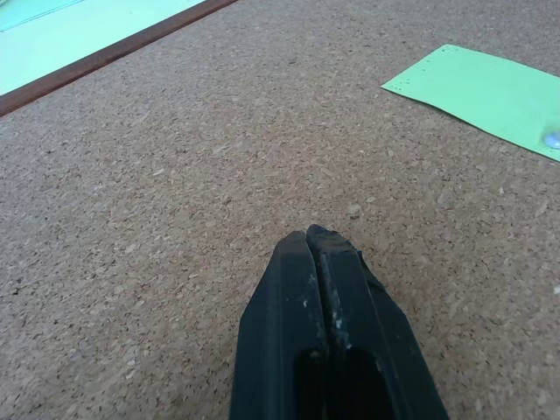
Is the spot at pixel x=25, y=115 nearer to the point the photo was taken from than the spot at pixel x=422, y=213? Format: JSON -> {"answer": false}
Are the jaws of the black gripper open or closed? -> Closed, or very nearly so
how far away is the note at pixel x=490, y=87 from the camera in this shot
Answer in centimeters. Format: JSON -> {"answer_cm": 14.7}
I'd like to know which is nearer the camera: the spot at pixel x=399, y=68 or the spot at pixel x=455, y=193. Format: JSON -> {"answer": "spot at pixel x=455, y=193"}
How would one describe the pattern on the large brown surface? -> Speckled, with light and dark flecks
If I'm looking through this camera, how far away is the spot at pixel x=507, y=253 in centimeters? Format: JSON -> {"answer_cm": 9.8}
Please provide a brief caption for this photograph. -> Black gripper over a brown board with green paper
